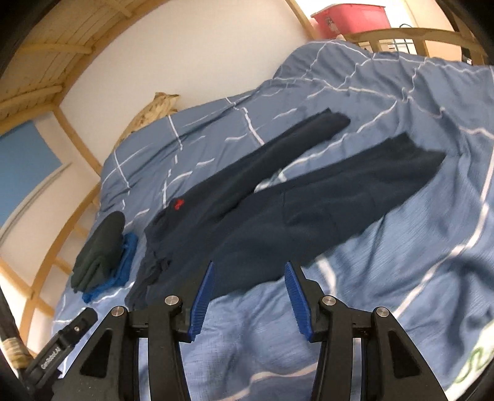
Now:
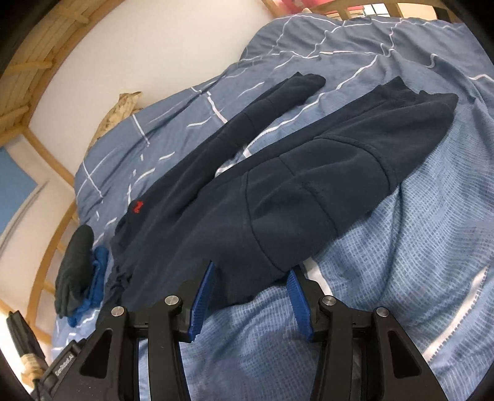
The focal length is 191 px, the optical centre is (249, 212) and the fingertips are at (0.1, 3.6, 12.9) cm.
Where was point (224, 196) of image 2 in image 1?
[264, 209]
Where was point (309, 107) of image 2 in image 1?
[334, 145]
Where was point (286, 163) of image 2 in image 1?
[313, 191]
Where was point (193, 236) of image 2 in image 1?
[234, 235]
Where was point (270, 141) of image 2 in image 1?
[301, 170]
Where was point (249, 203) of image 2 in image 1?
[285, 217]
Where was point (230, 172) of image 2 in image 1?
[268, 191]
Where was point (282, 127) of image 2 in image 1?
[311, 160]
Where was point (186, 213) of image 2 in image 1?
[227, 217]
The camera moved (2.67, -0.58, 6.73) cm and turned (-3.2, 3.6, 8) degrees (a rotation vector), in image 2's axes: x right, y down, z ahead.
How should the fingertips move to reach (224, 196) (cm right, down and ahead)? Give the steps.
In image 1: (264, 209)
Lens distortion: small
Corrected for the turn = (264, 209) rotated by (3.2, -3.6, -8) degrees = (251, 197)
Shift in x = 251 − 224 = 27 px
Pixels from centre = 251 − 249 = 2 px
Depth = (focal length × move right − pixels from centre × move ahead) / shift = (191 × 2.67 − 2 × 6.73) / 27 = (509.97 − 13.46) / 27 = 496.51 / 27 = 18.4 cm
Right of the camera = (x − centre x) × depth / focal length = (224 − 249) × 18.4 / 191 = -2.4 cm
Down from the camera = (y − centre y) × depth / focal length = (196 − 212) × 18.4 / 191 = -1.5 cm
Offset = (right, down, depth) − fingertips = (-2.4, -1.5, 18.4) − (0.1, 3.6, 12.9) = (-2.5, -5.1, 5.5) cm
Between the fingers? no
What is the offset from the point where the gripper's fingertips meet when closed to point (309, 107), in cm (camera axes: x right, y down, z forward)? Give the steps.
In image 1: (334, 145)
Lens distortion: too large to triangulate
Depth ≈ 22.4 cm
Right of the camera ≈ 8.2 cm
Down from the camera ≈ -14.4 cm
Offset = (right, down, depth) − fingertips = (8.2, -14.4, 22.4) − (0.1, 3.6, 12.9) = (8.1, -18.0, 9.5) cm
Between the fingers? no
